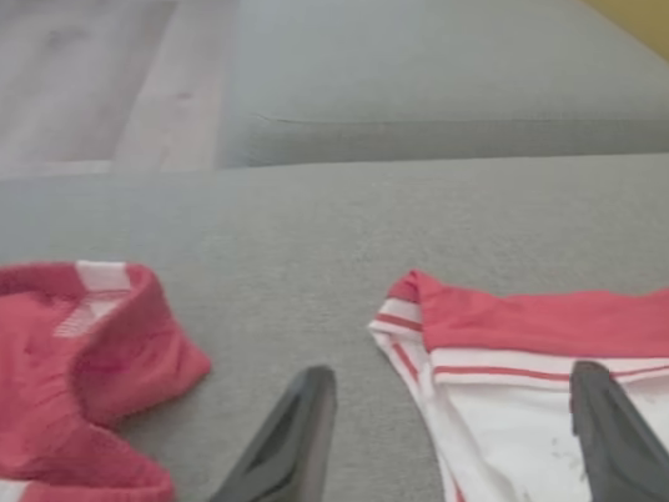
Query: How far away does the spot at pixel (50, 369) sit from the point where this was shot?
Result: 21.4 centimeters
Query: Find the distance between the spot at pixel (68, 131) and the camera.
Result: 141.8 centimeters
Query: Need to know the nearer one: the spot at pixel (598, 84) or the spot at pixel (444, 468).
Result: the spot at pixel (444, 468)
Query: What's the camera depth reading for the spot at pixel (44, 48)?
Result: 187.0 centimeters
Query: Report the depth value at the spot at pixel (321, 229).
Result: 36.1 centimeters
Query: Calculate the distance from the spot at pixel (444, 468) to the spot at pixel (416, 109).
Result: 46.1 centimeters
Query: What's the depth of the spot at pixel (416, 109) in this frame?
Result: 61.9 centimeters
Query: Compute the norm of the vector from the spot at pixel (68, 131) to the spot at pixel (50, 369).
Result: 131.6 centimeters
